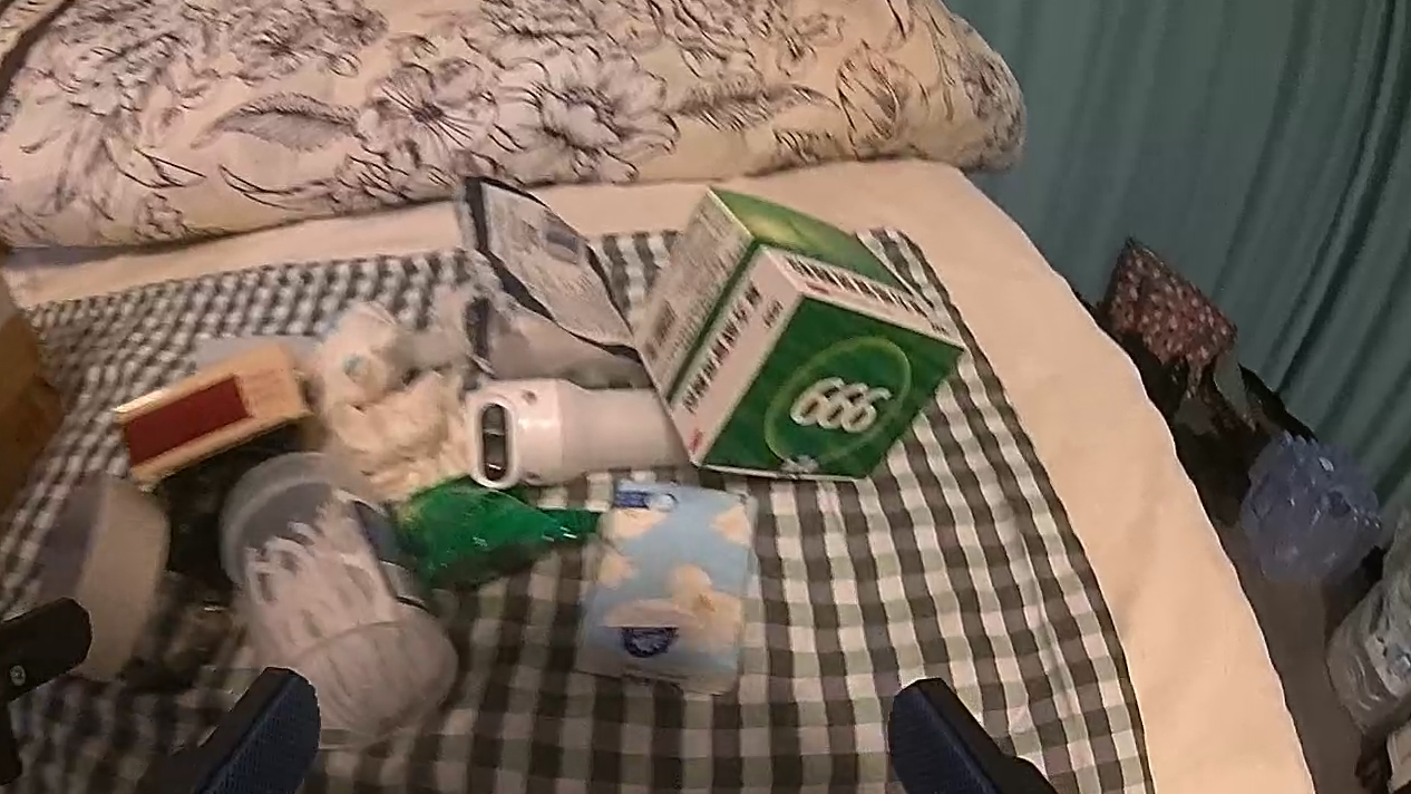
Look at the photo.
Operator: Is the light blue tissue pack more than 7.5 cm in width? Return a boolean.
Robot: False
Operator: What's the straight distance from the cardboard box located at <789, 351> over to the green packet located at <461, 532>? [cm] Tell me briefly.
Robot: 12.6 cm or so.
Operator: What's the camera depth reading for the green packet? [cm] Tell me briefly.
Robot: Roughly 23.7 cm from the viewpoint.
